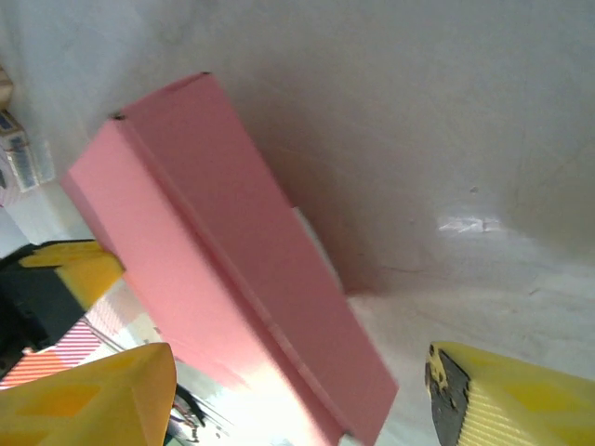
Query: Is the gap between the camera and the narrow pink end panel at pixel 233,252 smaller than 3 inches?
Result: No.
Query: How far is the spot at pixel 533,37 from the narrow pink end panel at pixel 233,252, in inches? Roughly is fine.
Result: Approximately 3 inches.
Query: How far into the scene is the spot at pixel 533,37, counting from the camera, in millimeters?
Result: Somewhere near 75 millimeters.
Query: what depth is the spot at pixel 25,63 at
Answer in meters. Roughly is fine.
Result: Close to 0.24 meters.
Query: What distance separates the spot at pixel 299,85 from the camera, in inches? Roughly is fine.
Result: 5 inches from the camera.
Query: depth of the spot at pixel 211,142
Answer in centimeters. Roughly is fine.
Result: That's 10 centimeters.
